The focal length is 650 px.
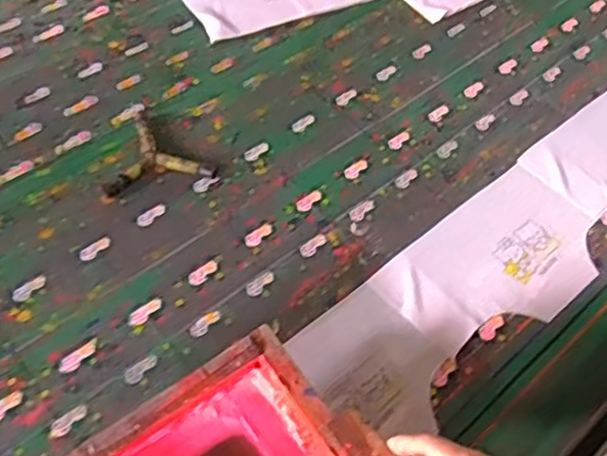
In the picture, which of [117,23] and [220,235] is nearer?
[220,235]

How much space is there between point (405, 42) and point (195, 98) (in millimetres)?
315

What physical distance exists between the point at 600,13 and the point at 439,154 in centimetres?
42.3

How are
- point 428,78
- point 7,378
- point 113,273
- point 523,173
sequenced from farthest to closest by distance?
point 428,78
point 523,173
point 113,273
point 7,378

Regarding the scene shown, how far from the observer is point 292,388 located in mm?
564

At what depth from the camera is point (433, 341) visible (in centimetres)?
66.8

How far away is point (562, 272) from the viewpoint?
71.1 centimetres

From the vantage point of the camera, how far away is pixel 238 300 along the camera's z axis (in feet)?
2.29

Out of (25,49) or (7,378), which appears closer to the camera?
(7,378)

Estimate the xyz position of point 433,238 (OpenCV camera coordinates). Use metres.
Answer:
(0.150, 0.013, 0.741)

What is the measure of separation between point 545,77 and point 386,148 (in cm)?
27.0

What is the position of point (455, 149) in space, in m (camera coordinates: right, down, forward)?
(0.195, -0.101, 0.819)

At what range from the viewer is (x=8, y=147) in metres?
0.82

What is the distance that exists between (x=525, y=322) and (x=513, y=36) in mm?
476

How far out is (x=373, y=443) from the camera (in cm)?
52.8

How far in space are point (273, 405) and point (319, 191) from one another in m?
0.29

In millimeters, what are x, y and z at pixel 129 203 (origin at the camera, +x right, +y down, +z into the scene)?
(-201, -28, 766)

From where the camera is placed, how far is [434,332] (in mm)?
673

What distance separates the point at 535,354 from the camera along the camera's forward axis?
67.1cm

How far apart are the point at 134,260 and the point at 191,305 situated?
0.09 meters

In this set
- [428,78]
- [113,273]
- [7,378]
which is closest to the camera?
[7,378]

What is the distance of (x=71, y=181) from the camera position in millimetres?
790

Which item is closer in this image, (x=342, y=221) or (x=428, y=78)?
(x=342, y=221)
